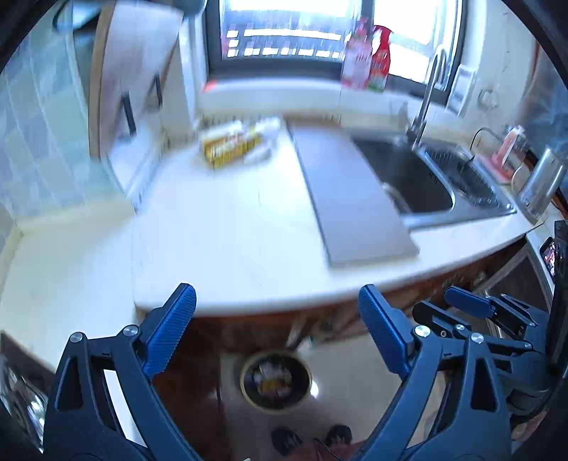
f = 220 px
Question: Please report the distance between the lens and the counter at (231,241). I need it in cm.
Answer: The counter at (231,241) sits about 31.7 centimeters away.

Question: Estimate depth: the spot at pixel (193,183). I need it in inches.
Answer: Its depth is about 15.8 inches.

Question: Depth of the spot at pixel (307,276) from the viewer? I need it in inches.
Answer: Looks like 11.2 inches.

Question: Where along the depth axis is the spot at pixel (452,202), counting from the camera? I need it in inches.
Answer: Somewhere near 17.6 inches.

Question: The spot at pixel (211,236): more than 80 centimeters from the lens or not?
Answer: no

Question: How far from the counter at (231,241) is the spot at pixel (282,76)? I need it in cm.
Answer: I get 62.0 centimeters.

